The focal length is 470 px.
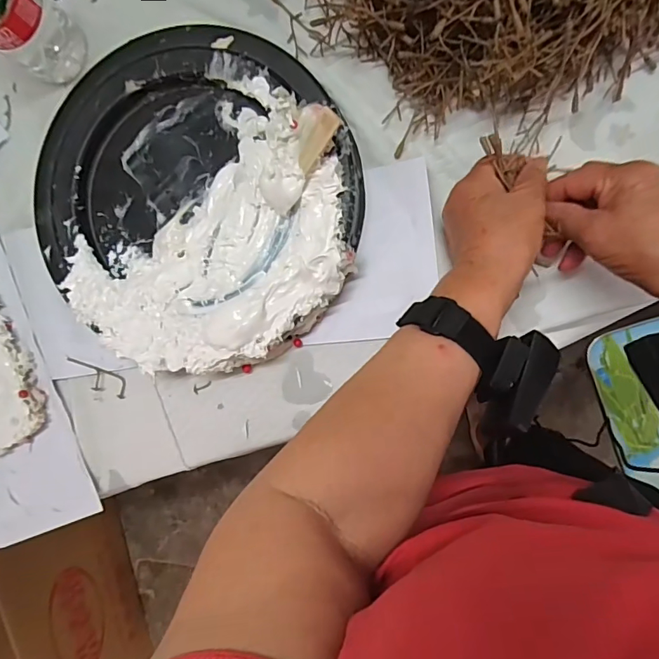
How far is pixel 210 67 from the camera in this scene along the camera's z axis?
0.391 m

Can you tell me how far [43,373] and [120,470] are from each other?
12.1cm

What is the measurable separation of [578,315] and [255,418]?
0.969 feet

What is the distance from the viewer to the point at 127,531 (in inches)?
51.43

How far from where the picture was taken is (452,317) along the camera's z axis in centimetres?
29.0

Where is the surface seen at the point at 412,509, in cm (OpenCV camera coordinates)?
(4.3, 9.4, 24.7)

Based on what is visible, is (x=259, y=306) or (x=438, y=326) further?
(x=259, y=306)

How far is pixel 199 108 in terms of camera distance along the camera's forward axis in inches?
16.21

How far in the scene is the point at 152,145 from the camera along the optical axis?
41.7cm

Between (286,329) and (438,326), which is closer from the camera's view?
(438,326)

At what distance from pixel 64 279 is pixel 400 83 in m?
0.337

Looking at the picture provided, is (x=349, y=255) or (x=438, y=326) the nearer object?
(x=438, y=326)

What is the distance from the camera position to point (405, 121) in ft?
1.324

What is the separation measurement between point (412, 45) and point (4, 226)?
1.377 feet

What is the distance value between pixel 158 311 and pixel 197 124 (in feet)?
0.545

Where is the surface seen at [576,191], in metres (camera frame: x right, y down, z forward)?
(0.175, -0.098, 0.335)

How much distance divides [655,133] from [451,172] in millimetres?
163

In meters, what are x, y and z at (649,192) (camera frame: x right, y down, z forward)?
(0.199, -0.085, 0.295)

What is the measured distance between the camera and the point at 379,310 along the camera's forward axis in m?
0.417

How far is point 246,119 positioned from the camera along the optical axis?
0.400m

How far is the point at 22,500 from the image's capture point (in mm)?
472
